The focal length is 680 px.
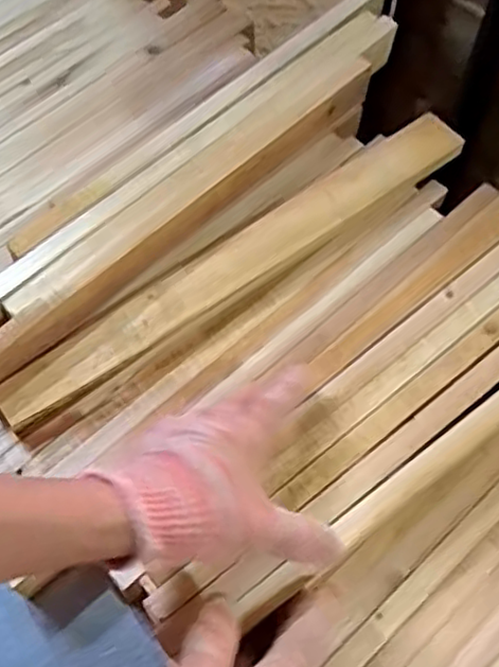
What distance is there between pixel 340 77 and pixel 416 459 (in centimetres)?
39.1

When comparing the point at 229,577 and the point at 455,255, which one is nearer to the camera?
the point at 229,577

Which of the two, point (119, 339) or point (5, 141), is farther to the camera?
point (5, 141)

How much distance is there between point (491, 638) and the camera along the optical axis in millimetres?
477

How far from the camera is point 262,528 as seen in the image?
40.3 centimetres

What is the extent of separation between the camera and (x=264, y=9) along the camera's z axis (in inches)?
88.08

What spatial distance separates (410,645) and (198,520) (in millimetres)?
198

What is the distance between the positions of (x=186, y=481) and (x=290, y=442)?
122 millimetres

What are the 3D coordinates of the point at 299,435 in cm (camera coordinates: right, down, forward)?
(3.6, 7.5, 50.0)

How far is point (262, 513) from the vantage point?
1.328 ft

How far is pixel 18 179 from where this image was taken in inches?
26.39

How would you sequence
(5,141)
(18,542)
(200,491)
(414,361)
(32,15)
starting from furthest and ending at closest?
(32,15)
(5,141)
(414,361)
(200,491)
(18,542)

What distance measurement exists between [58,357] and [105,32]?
0.43 meters

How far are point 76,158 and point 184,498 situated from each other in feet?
1.40

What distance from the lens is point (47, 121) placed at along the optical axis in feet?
2.33

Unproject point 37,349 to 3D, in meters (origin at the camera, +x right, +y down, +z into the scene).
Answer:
(-0.178, 0.013, 0.557)

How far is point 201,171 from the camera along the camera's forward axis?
0.62m

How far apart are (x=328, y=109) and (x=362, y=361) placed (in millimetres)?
292

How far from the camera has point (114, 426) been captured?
1.806ft

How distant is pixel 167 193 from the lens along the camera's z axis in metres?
0.61

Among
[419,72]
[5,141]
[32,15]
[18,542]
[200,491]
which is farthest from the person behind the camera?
[419,72]

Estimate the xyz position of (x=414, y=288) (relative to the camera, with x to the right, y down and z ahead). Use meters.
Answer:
(0.135, -0.036, 0.575)

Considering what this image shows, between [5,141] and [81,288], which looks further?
[5,141]
